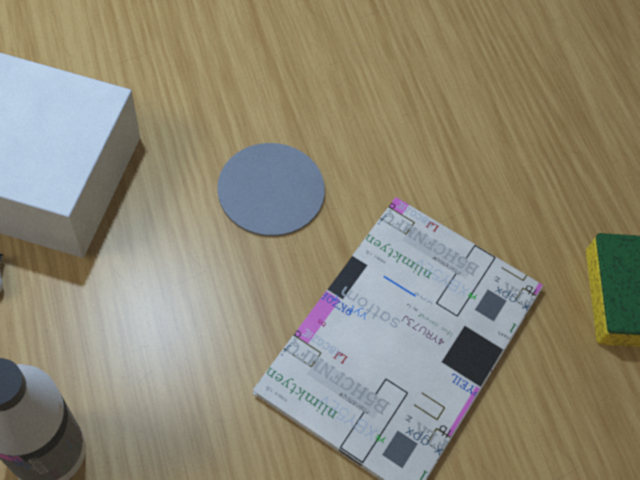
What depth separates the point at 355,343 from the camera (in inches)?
29.05

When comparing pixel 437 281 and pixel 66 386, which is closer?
pixel 66 386

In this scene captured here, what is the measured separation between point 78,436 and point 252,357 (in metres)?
0.151

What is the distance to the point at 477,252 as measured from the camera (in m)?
0.786

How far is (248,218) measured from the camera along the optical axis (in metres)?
0.791

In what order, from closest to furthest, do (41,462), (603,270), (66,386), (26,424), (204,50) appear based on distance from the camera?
(26,424), (41,462), (66,386), (603,270), (204,50)

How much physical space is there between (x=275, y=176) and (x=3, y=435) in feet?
1.125

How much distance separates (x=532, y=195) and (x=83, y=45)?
1.478 feet

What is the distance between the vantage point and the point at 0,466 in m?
0.680

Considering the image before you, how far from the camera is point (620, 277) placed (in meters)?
0.758

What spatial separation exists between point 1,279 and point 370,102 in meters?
0.372

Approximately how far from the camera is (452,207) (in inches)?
32.13

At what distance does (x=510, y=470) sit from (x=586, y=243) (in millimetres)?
223

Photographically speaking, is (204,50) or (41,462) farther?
(204,50)

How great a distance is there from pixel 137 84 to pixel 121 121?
0.105 m

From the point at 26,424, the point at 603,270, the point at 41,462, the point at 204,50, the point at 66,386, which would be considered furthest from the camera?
the point at 204,50

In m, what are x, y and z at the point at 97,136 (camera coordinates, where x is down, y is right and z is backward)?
(-0.085, -0.182, -0.738)

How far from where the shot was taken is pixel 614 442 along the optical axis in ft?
2.375

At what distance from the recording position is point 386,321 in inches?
29.49

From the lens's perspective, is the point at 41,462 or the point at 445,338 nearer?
the point at 41,462

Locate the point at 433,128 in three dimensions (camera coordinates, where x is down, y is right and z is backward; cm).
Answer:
(-10.6, 10.8, -85.6)

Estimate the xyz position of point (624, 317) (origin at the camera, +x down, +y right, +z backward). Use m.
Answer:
(0.064, 0.250, -0.741)

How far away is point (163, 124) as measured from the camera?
0.836 meters
